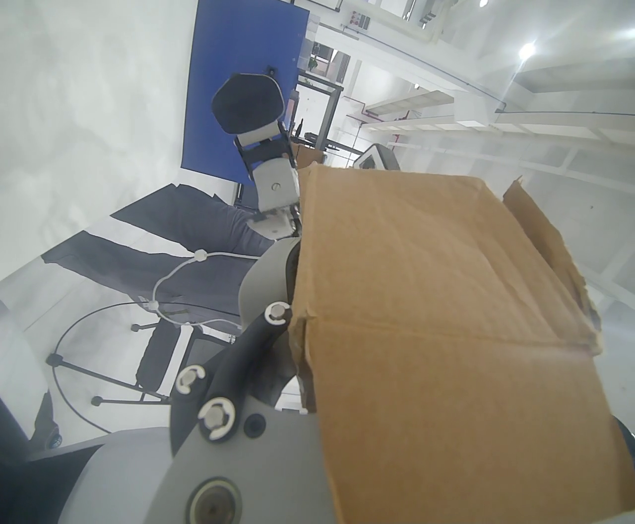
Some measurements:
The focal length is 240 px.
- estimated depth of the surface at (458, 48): 434cm
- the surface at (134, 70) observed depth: 28cm
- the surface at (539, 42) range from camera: 348cm
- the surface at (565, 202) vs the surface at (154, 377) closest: the surface at (154, 377)
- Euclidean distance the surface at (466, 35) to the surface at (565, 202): 376cm
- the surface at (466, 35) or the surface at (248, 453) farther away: the surface at (466, 35)
